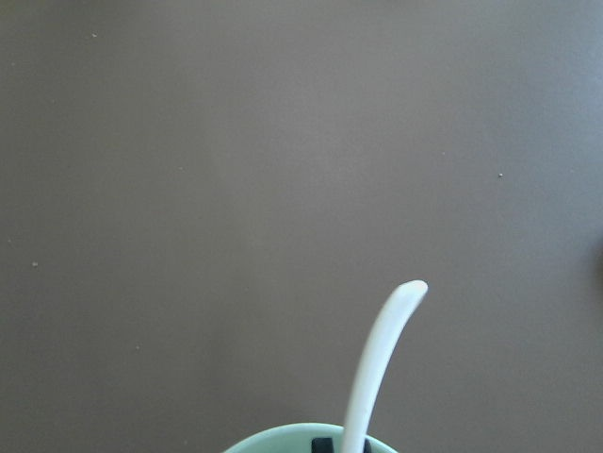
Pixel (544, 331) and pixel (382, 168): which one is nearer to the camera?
Pixel (544, 331)

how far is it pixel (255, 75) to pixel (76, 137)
15.0 centimeters

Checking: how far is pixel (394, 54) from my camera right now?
37.3 centimeters

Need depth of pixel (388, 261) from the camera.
28.9 centimeters

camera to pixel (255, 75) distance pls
36.5 centimeters

